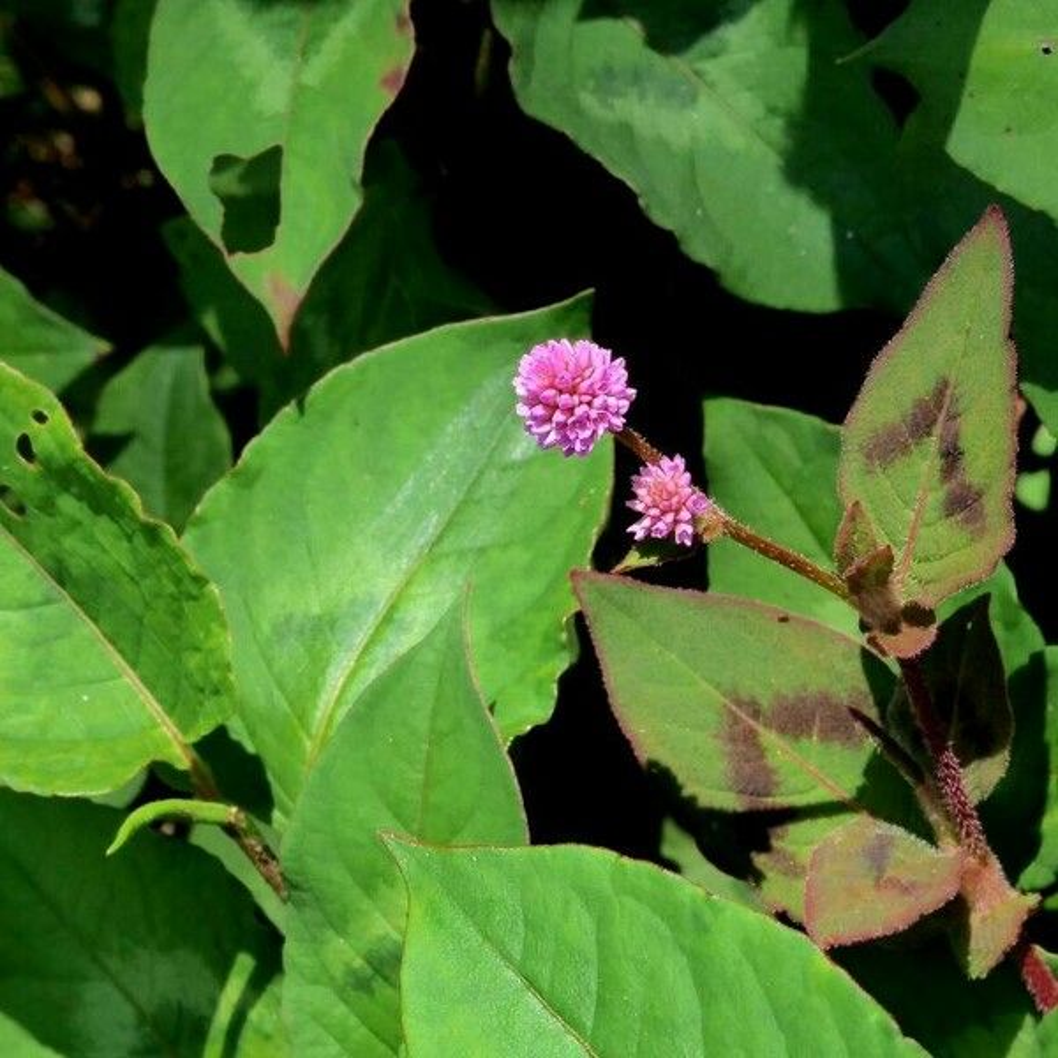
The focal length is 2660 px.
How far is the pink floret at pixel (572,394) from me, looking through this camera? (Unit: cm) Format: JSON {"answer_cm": 19.8}
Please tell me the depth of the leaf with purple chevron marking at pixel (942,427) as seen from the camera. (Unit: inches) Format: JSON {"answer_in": 8.2}
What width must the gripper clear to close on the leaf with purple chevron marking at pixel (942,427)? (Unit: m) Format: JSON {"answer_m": 0.013}
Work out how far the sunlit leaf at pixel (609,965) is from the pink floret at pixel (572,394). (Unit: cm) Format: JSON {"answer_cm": 4.7}
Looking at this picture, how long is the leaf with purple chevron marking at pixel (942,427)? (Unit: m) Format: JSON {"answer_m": 0.031}
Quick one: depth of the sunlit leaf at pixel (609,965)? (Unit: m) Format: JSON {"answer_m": 0.211}
